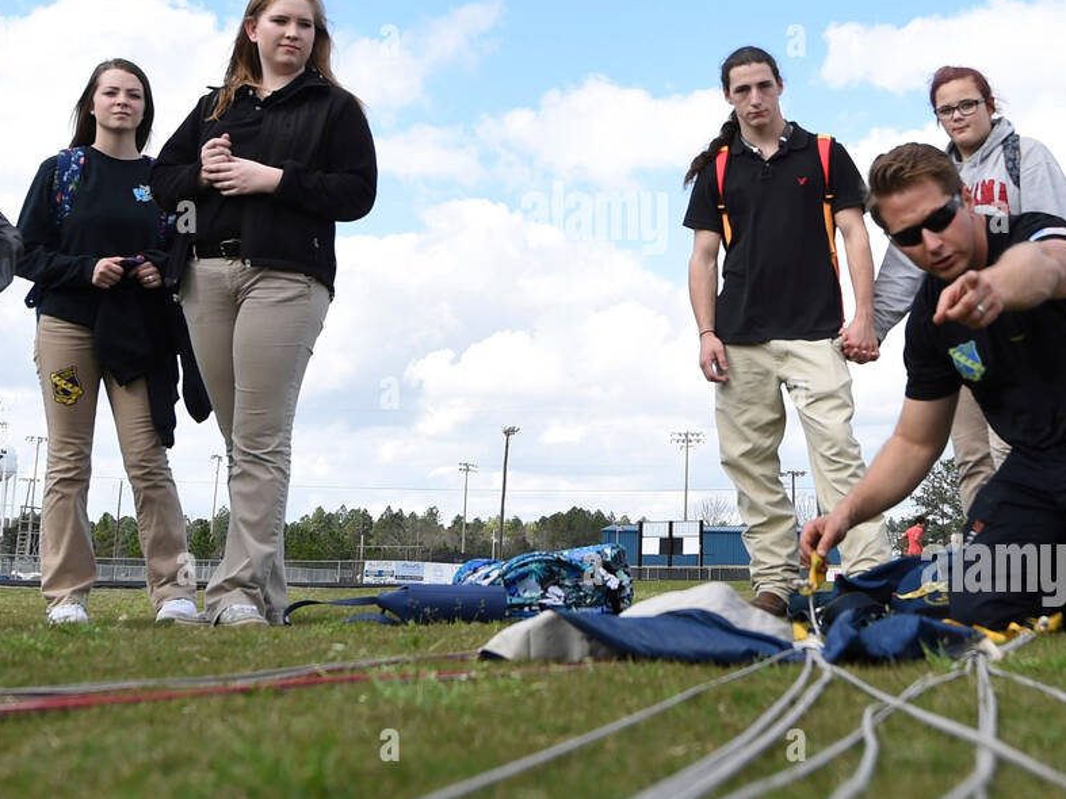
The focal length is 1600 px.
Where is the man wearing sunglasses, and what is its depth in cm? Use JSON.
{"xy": [1042, 405], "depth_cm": 358.1}
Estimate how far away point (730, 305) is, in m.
4.532
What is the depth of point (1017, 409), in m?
3.618
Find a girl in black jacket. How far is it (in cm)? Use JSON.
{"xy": [263, 257], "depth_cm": 406.2}
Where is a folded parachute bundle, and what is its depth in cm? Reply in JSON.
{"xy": [557, 580], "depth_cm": 472.7}
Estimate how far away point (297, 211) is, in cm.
412.0
